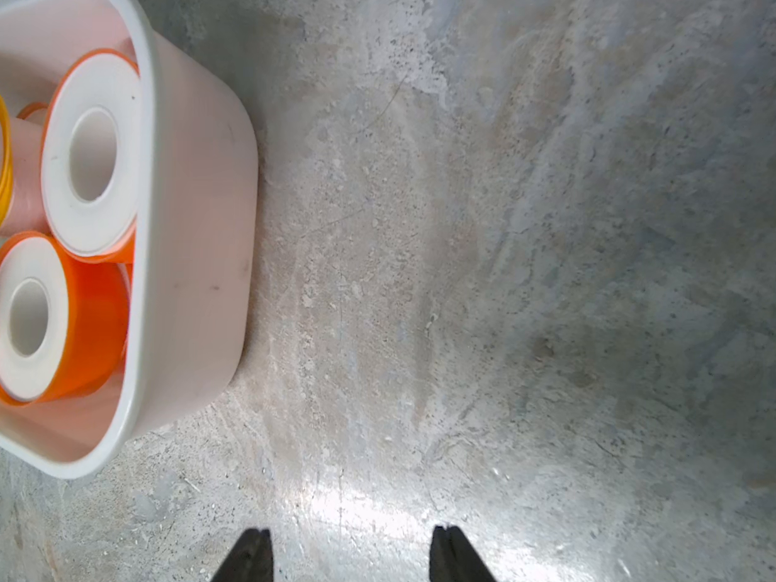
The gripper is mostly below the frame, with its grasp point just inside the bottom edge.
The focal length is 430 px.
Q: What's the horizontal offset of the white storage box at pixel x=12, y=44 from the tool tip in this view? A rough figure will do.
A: It comes to 14 centimeters to the left.
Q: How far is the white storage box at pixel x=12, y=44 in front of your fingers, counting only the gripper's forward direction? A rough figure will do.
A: Around 15 centimeters to go.
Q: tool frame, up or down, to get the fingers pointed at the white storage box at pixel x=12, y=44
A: It's up in the gripper's frame.
